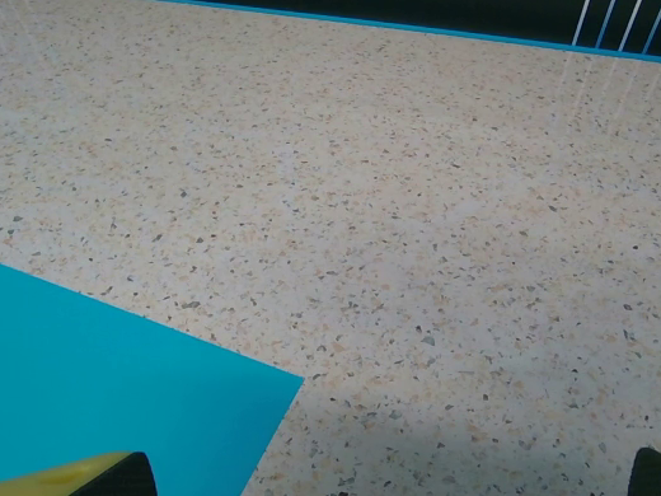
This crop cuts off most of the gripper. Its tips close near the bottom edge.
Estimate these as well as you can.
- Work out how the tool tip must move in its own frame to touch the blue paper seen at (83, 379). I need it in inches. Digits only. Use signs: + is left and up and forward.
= [+4.6, -1.6, +3.4]
